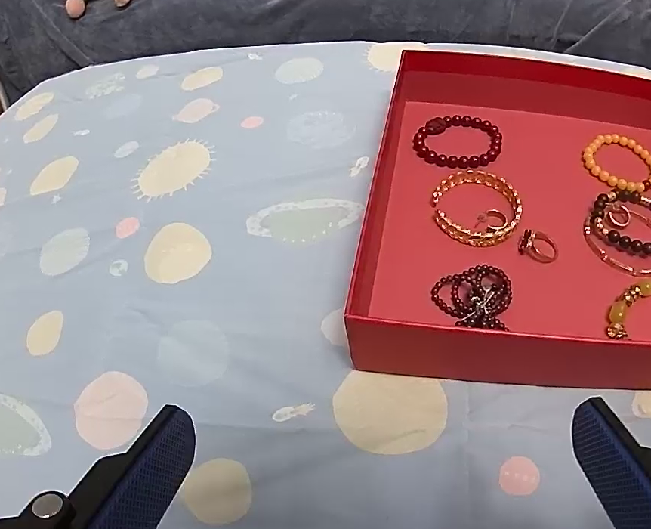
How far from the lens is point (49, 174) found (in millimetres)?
375

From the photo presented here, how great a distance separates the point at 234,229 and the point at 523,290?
0.181 metres

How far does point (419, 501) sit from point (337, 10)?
816 millimetres

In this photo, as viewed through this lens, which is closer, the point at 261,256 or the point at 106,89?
the point at 261,256

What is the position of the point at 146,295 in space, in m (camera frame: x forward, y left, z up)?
(0.272, 0.111, -0.019)

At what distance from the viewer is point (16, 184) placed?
37.6 centimetres

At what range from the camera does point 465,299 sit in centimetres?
23.9

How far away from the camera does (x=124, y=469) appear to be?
2.98 inches

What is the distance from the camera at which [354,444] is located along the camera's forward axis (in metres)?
0.203

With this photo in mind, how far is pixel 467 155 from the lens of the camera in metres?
0.312

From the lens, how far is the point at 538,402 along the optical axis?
20.0cm

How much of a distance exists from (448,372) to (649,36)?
2.862ft

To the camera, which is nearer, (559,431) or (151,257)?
(559,431)

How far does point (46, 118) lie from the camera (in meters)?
0.451

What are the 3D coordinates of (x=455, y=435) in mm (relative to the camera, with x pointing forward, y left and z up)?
(198, -59, -79)

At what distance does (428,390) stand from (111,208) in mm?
264

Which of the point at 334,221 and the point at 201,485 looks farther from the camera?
the point at 334,221
